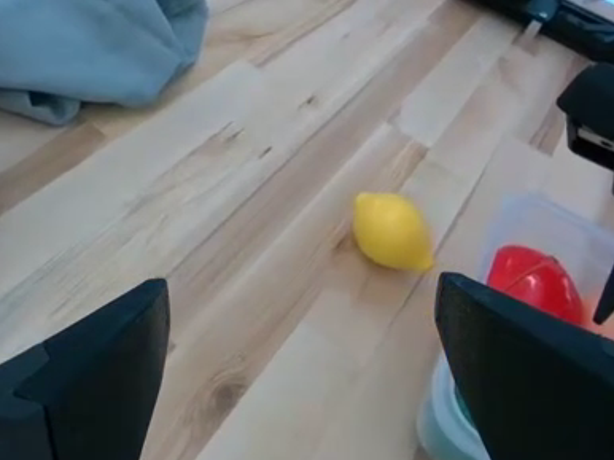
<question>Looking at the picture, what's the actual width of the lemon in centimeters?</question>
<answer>4.9 cm</answer>
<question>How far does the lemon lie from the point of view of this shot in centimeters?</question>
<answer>31.5 cm</answer>
